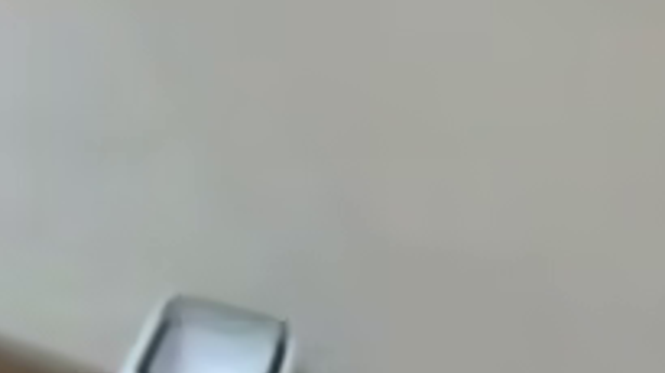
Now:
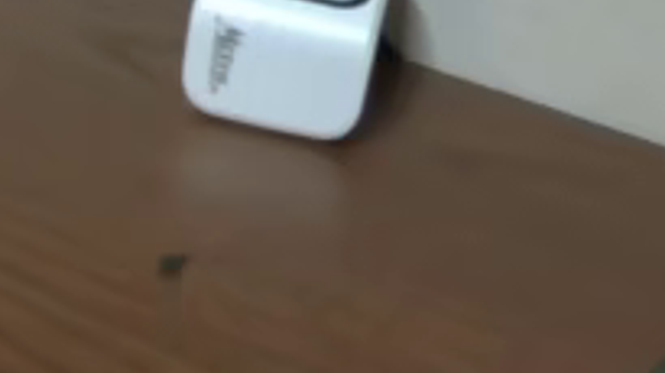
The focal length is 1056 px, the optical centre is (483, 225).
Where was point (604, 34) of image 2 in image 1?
out of view
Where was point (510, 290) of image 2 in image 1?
out of view
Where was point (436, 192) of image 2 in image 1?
out of view
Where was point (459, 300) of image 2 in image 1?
out of view
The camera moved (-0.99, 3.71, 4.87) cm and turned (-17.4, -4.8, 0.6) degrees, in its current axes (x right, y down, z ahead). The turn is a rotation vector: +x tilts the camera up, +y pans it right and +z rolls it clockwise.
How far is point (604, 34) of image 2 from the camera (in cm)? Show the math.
In image 1: out of view, so can't triangulate
Estimated depth ~ 60.0 cm
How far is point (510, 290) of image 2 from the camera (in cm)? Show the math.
In image 1: out of view, so can't triangulate
Estimated depth ~ 45.0 cm
